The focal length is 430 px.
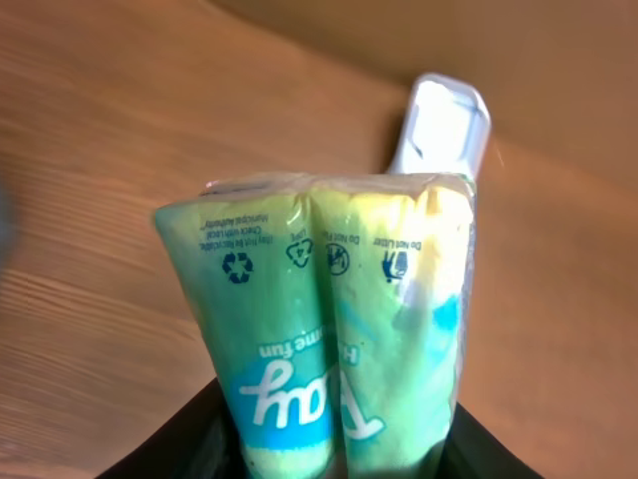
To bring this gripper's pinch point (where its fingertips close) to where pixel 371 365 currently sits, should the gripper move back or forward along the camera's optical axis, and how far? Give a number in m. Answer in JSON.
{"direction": "back", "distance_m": 0.029}

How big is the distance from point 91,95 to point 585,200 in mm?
676

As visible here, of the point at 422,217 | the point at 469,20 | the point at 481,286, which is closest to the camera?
the point at 422,217

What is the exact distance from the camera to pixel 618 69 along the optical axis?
0.458 metres

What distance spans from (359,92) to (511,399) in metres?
0.441

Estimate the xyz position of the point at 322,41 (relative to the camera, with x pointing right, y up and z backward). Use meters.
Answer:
(0.005, 0.261, -0.569)

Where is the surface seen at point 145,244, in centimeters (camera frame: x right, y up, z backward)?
(-18.9, -0.5, -47.4)

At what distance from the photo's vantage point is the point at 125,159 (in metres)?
0.489

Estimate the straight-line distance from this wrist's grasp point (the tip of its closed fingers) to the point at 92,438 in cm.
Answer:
42.9

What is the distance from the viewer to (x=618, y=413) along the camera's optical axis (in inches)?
22.27

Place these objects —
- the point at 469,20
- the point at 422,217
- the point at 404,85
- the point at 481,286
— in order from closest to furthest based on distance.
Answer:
the point at 422,217 → the point at 469,20 → the point at 481,286 → the point at 404,85

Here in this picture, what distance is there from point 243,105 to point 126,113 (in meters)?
0.135

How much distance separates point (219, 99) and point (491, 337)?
452 mm

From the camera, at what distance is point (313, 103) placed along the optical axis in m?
0.557

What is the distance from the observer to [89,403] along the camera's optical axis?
1.411 feet

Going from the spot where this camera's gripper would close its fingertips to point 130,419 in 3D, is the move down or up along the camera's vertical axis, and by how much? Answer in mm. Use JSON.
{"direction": "down", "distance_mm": 148}

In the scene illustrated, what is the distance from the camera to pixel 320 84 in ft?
1.856

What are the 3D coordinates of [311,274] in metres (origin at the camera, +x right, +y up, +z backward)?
(-0.001, -0.005, -0.065)

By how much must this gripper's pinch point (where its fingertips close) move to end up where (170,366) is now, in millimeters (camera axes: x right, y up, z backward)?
(-156, -99, -359)

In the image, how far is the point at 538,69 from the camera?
494 millimetres

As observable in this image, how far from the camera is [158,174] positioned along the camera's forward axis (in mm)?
493

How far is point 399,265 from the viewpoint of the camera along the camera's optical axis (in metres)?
0.062

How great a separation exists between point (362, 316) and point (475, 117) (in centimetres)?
50.1

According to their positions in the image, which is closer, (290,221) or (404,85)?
(290,221)

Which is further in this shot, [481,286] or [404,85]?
[404,85]

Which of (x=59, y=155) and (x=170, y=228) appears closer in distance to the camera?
(x=170, y=228)

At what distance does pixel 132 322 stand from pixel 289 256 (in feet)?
1.453
